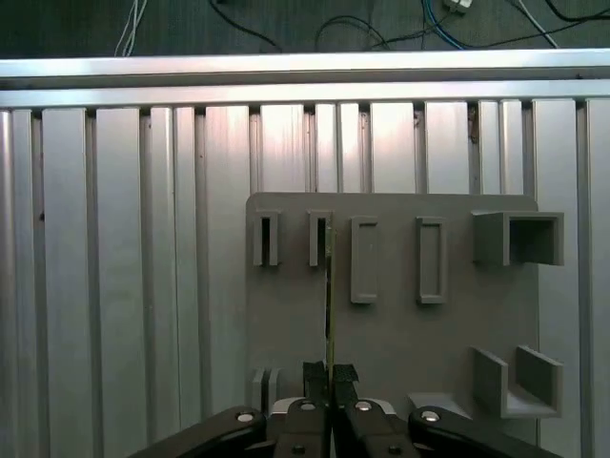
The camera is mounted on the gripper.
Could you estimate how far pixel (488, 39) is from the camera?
1.101 metres.
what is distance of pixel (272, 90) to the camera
0.274 metres.
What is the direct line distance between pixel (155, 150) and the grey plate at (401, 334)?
0.221 metres.
